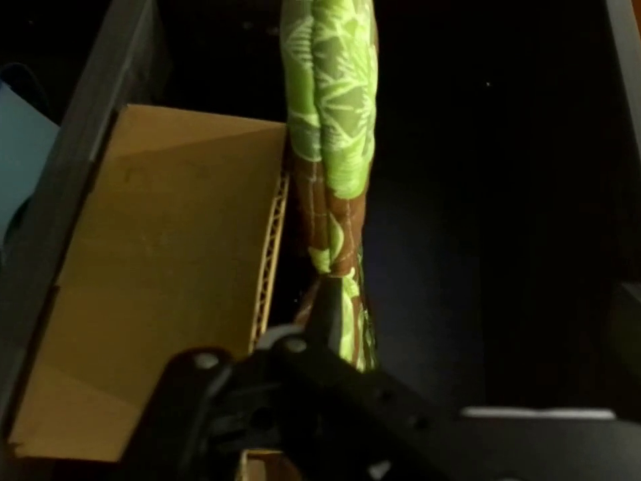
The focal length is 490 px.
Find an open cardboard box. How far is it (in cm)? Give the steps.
Position in the image: (159, 254)
Edges: (63, 261), (265, 323)
Apparent size = √((265 − 63)² + (323 − 261)²) = 211 px
Real size ≈ 11.3 cm
Depth = focal length × real size / apparent size = 490 × 11.3 / 211 = 26.2 cm
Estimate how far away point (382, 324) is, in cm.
65.9
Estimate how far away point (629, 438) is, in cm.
8.8
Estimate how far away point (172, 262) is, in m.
0.25
